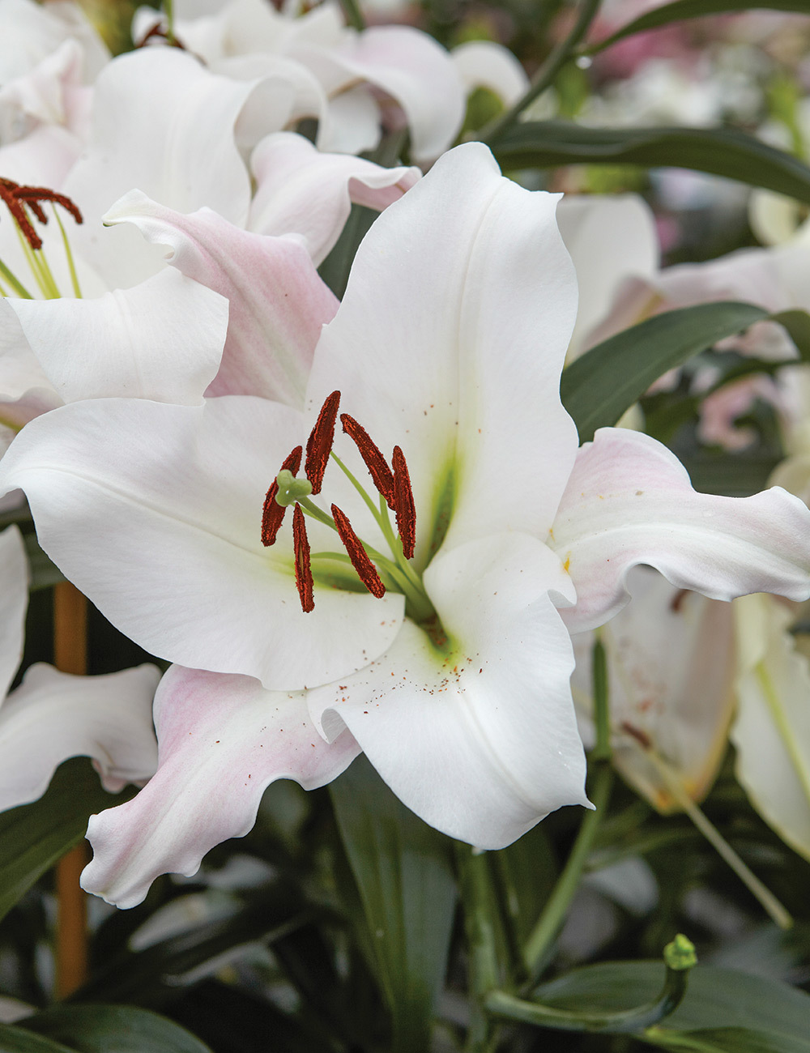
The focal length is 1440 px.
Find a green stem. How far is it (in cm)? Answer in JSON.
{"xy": [568, 875], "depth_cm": 45.3}
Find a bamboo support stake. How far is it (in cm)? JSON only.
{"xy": [76, 856], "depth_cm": 47.7}
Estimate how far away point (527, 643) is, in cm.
34.9
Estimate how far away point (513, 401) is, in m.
0.373
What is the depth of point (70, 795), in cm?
43.1
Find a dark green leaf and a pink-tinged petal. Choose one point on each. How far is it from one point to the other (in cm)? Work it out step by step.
Dark green leaf: at (645, 359), depth ≈ 44.9 cm
Pink-tinged petal: at (462, 348), depth ≈ 38.0 cm
Difference across the image ≈ 6.0 cm
Depth difference = 44.9 - 38.0 = 6.9 cm
Distance = √(difference across the image² + depth difference²) = √(6.0² + 6.9²) = 9.1 cm
